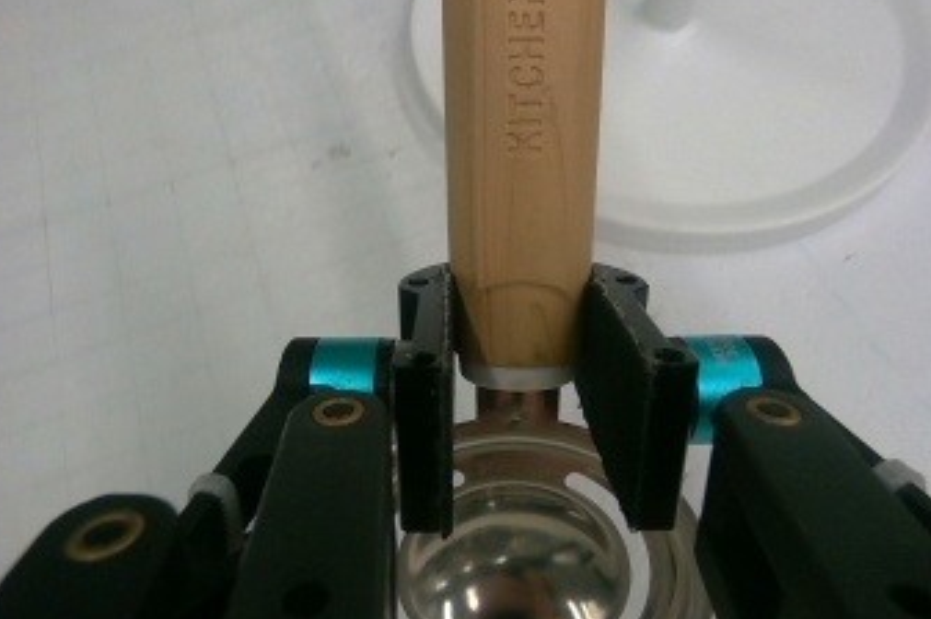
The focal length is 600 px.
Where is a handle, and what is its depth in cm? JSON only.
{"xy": [523, 6], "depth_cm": 8.5}
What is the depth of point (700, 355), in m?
0.08
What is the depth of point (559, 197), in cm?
9.2
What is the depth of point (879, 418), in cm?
17.8
